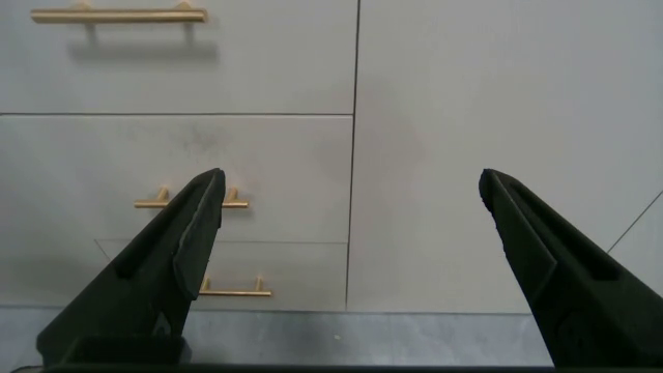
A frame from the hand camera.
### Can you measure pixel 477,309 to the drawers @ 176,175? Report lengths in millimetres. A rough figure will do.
591 mm

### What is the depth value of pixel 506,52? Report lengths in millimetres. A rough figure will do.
298 mm

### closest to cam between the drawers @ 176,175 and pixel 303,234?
the drawers @ 176,175

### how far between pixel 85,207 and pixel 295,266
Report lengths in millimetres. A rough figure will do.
315 mm

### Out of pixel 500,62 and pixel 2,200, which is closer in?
pixel 500,62

